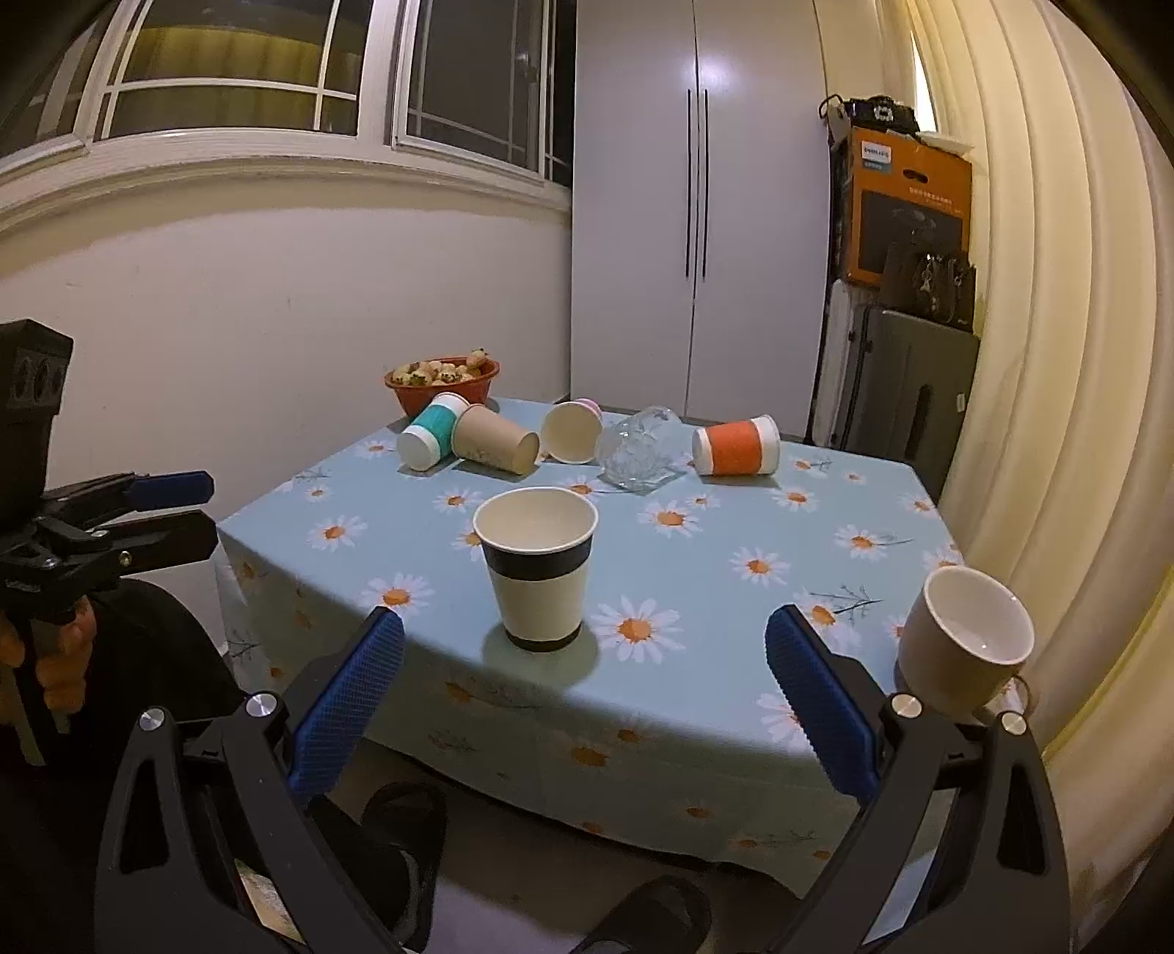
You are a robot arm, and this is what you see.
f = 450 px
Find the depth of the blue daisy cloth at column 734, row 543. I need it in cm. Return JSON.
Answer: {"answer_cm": 39.7}
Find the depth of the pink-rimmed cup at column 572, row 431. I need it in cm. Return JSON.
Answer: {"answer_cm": 53.1}
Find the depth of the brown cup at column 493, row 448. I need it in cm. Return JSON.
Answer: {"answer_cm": 49.9}
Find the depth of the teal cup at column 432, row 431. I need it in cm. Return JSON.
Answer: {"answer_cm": 50.9}
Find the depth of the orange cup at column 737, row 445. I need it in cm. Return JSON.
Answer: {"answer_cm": 48.4}
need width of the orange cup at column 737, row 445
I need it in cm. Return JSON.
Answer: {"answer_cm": 6.3}
